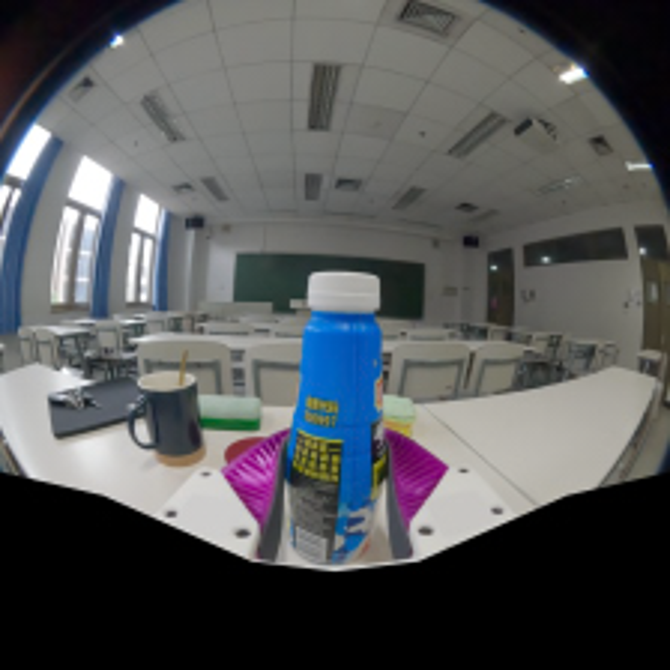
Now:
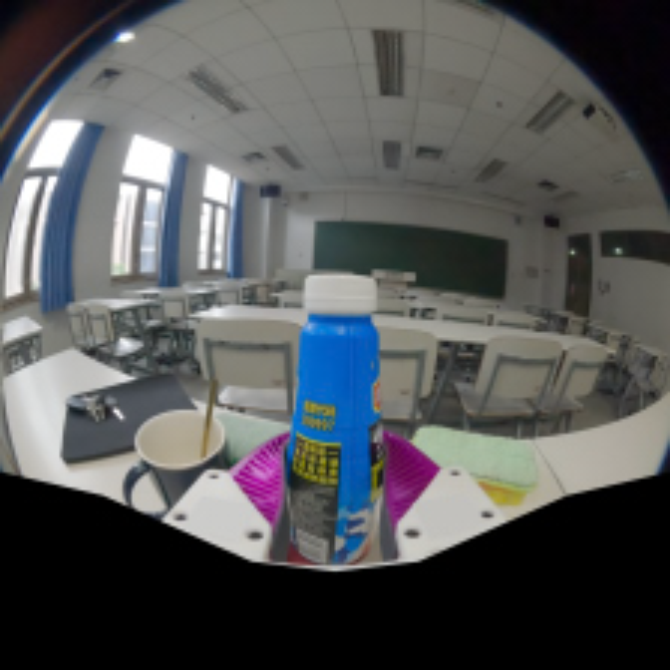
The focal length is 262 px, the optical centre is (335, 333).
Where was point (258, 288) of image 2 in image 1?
[183, 320]
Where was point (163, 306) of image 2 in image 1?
[97, 336]
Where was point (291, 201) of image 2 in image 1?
[214, 234]
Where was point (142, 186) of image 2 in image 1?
[82, 212]
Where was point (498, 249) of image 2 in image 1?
[415, 273]
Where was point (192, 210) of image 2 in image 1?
[124, 240]
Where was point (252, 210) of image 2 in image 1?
[177, 242]
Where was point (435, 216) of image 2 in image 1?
[351, 245]
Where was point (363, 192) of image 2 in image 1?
[283, 224]
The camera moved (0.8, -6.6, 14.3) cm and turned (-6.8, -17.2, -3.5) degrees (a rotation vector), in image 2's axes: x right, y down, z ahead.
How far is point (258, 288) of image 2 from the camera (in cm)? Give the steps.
In image 1: (183, 320)
Lens distortion: too large to triangulate
Depth by eye ≈ 362.4 cm
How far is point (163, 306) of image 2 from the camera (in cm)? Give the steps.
In image 1: (97, 336)
Lens distortion: too large to triangulate
Depth by eye ≈ 219.9 cm
